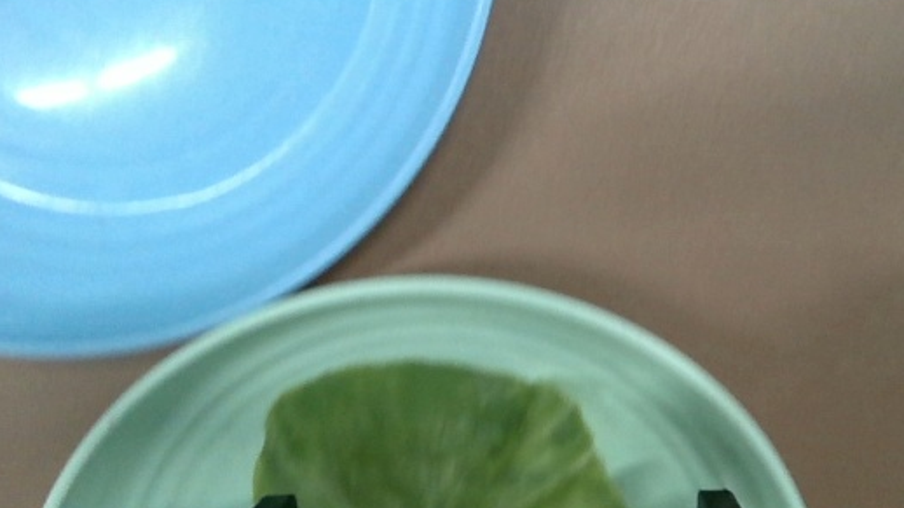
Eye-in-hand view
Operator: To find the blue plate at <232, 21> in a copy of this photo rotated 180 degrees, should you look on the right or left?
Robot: right
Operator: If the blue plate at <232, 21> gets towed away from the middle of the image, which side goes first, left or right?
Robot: left
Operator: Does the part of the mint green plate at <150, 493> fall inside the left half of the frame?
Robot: yes
